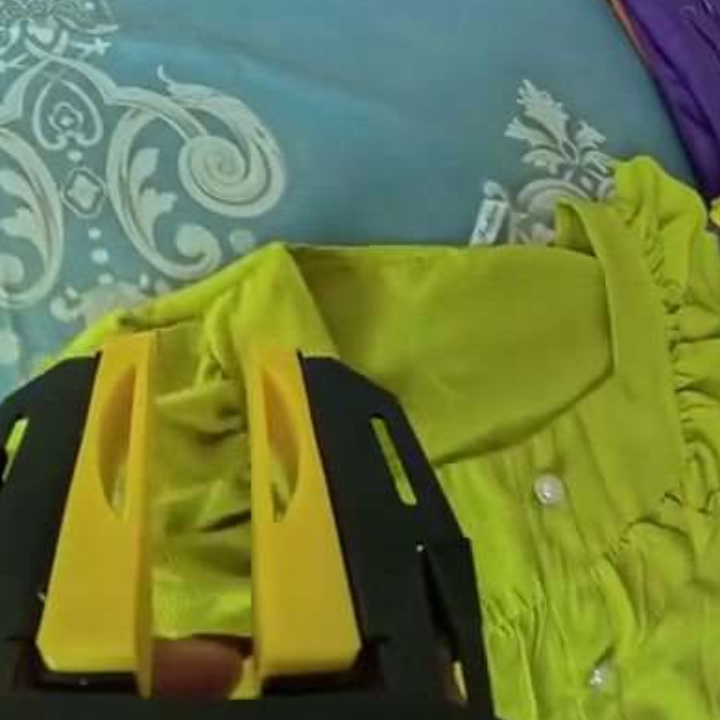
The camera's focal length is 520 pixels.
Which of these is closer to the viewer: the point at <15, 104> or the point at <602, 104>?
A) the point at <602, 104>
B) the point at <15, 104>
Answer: B) the point at <15, 104>
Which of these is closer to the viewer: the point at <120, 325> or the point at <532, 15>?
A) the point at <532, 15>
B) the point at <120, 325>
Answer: B) the point at <120, 325>
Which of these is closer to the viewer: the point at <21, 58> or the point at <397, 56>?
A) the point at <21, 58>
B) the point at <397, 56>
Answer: A) the point at <21, 58>
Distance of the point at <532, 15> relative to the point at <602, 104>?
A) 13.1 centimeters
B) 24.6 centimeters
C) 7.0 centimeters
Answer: A) 13.1 centimeters
